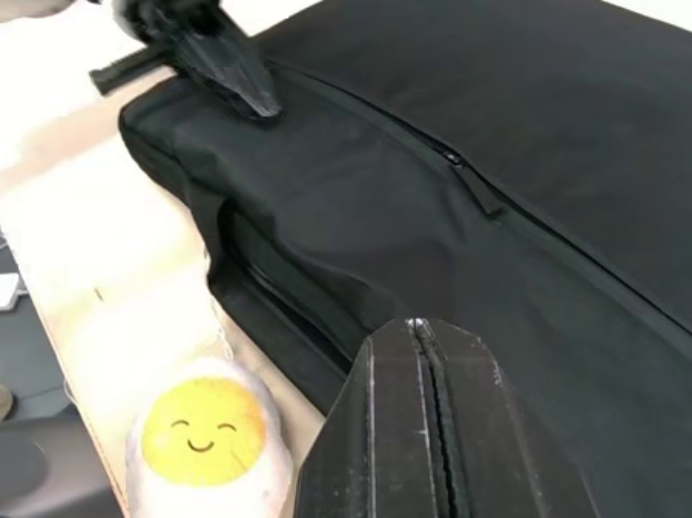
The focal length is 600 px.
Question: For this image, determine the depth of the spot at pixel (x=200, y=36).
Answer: 327mm

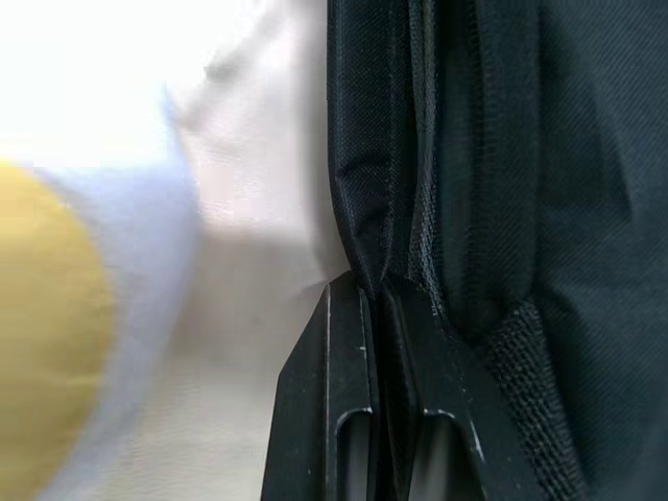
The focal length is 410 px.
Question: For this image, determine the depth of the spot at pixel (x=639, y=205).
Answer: 82mm

